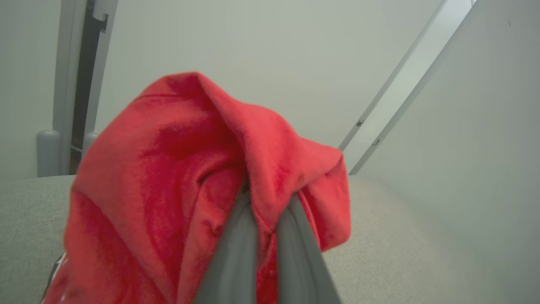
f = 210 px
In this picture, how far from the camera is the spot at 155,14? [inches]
15.3 in
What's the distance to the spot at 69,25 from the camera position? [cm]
33.1 cm
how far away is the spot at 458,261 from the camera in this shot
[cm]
48.9 cm
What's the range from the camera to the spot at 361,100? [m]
0.993 m
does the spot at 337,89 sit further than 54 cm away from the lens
yes
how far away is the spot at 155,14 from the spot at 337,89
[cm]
67.0 cm
